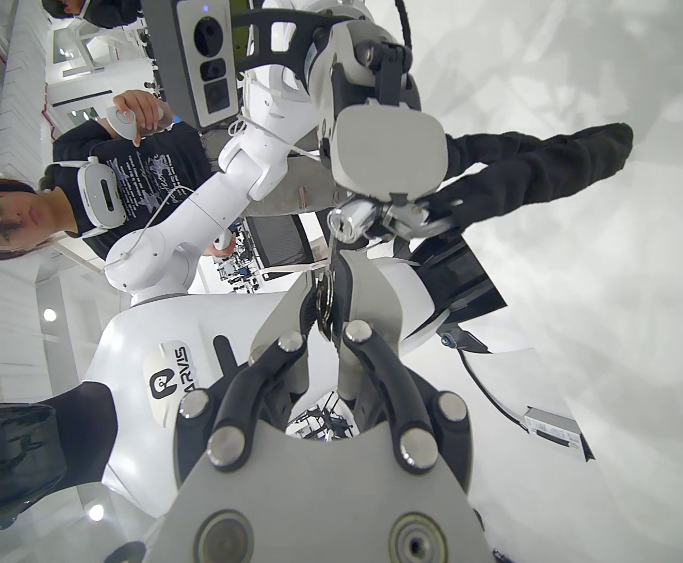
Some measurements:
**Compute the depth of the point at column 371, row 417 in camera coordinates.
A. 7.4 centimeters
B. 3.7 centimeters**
A.

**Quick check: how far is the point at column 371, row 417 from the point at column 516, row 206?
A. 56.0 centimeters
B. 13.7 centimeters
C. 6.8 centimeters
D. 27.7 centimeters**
B.

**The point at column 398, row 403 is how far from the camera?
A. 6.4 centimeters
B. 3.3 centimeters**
A.

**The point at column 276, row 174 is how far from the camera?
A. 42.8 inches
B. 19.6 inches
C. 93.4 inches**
B.

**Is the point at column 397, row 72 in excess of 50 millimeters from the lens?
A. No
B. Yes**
B.

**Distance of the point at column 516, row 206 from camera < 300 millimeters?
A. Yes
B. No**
A.

